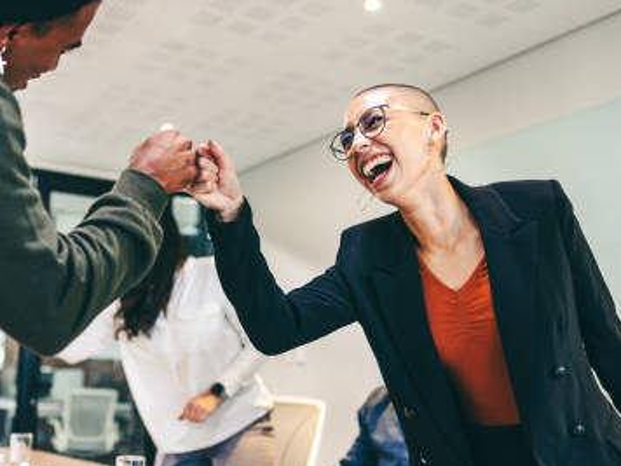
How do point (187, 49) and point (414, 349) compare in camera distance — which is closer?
point (414, 349)

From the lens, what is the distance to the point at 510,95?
13.7 feet

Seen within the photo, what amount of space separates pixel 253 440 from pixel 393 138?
4.37 ft

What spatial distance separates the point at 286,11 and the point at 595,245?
197cm

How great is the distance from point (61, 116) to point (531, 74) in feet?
10.4

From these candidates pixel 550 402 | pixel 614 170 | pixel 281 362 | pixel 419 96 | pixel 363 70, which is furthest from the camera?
pixel 281 362

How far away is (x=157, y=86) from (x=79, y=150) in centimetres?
153

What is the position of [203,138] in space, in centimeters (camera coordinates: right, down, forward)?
(-85, -74, 550)

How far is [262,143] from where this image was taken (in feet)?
18.5

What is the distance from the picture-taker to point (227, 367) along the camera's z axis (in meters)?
2.71

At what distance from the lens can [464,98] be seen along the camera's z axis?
174 inches

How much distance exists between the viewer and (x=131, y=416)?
610 centimetres

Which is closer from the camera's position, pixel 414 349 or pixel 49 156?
pixel 414 349

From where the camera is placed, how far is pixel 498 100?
167 inches

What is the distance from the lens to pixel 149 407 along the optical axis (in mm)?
2671

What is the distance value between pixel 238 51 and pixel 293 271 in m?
2.20

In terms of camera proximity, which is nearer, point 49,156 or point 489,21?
point 489,21

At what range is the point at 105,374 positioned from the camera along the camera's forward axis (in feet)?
19.8

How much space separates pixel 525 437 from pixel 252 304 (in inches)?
23.0

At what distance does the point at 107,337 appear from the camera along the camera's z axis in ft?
8.99

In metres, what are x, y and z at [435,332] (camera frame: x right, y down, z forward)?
(0.26, 0.21, 1.49)

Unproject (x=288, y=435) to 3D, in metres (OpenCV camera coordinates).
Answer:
(-0.08, 0.77, 2.64)

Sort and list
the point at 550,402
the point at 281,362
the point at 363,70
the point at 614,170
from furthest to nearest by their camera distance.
the point at 281,362
the point at 363,70
the point at 614,170
the point at 550,402
